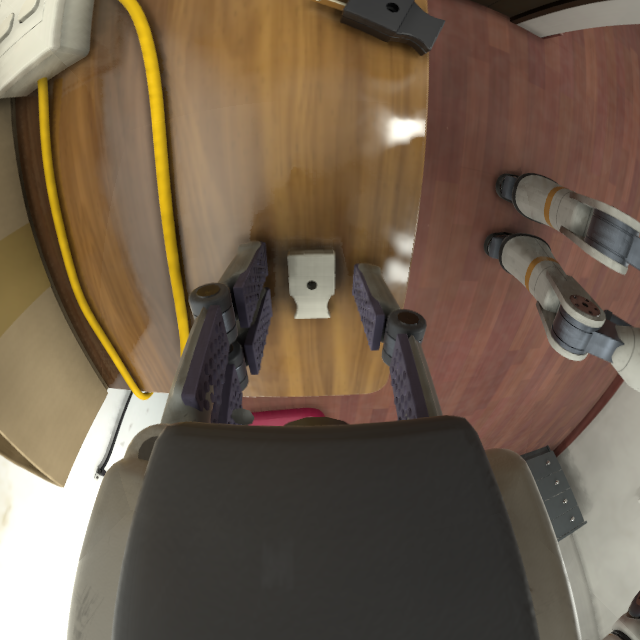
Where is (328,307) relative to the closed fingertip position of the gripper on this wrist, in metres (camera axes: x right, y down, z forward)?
(0.009, 0.004, 0.037)

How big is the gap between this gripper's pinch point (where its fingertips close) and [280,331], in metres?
0.054

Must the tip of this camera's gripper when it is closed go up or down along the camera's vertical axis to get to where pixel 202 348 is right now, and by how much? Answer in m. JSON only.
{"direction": "down", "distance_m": 0.019}

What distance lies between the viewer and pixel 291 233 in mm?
141

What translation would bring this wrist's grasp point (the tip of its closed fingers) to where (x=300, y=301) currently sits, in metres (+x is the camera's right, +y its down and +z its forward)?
(-0.007, 0.001, 0.028)

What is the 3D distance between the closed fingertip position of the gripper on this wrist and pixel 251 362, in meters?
0.042

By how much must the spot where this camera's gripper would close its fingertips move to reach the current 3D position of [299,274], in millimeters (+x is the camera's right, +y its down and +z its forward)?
(-7, -13, 16)

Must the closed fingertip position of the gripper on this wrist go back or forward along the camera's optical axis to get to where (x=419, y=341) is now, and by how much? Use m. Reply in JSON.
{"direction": "back", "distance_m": 0.033}

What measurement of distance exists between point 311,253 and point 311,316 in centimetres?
4.0

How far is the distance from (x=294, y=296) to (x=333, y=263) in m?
0.030

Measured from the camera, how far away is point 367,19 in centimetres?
6.7

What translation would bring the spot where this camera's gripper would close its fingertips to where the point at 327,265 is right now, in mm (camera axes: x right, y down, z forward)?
(8, -18, 13)

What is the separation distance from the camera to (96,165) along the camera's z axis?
0.105 metres

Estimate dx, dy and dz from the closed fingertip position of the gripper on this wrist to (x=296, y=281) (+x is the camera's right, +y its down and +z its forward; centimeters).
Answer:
(-0.9, -1.0, 1.8)

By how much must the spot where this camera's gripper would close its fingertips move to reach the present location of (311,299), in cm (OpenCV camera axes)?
(-0.1, -0.1, 2.8)

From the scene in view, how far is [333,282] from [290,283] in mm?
23

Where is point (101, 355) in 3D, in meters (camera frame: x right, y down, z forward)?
(-0.185, 0.030, 0.186)

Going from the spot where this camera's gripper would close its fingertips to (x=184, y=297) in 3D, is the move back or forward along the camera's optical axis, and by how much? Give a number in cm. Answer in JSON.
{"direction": "forward", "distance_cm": 2.5}

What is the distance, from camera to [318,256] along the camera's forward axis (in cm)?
14.2

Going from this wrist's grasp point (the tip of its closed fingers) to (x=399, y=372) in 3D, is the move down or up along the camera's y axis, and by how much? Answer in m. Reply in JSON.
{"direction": "down", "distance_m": 0.028}
